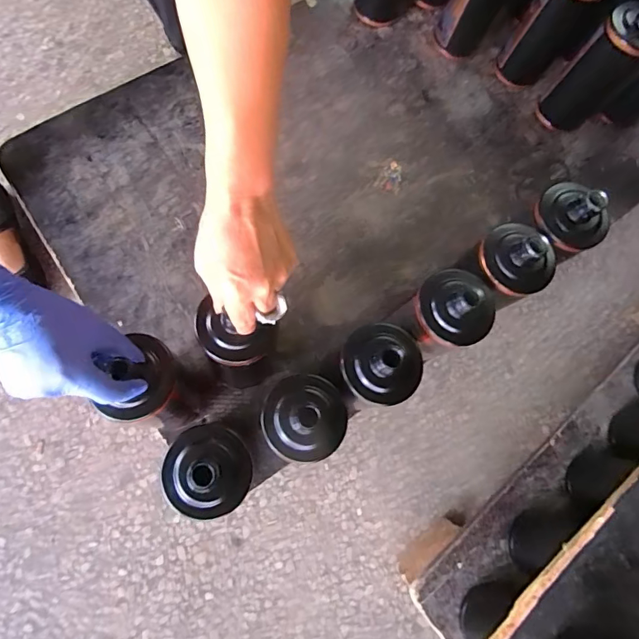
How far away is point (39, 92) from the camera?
73.4cm

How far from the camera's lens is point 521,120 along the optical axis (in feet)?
2.279

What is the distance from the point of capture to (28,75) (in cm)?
73.9

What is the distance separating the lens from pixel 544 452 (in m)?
0.594

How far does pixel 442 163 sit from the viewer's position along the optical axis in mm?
672

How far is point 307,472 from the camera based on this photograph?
65.9 cm

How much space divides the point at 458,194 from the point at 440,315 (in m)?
0.309

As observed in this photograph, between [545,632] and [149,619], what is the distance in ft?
1.659

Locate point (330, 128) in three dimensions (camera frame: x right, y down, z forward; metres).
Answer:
(0.016, -0.297, 0.654)

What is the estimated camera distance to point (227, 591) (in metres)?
0.616

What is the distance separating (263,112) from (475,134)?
525mm

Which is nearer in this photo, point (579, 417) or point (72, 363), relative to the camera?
point (72, 363)

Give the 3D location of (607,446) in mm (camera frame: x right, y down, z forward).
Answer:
(381, 166, 599)

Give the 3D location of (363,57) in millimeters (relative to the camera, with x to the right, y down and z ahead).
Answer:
(71, -430, 691)

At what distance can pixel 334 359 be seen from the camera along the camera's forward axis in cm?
58.3

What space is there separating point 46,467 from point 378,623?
20.66 inches

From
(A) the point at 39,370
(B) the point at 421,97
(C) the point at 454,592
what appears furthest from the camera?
(B) the point at 421,97

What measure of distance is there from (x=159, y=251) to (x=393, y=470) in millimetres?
473

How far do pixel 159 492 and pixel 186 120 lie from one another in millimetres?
557

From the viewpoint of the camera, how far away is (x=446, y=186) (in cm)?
66.1

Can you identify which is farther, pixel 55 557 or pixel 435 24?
pixel 435 24

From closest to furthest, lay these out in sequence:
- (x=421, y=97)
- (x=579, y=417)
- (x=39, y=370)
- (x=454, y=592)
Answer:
1. (x=39, y=370)
2. (x=454, y=592)
3. (x=579, y=417)
4. (x=421, y=97)

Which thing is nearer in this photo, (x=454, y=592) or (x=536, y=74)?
(x=454, y=592)
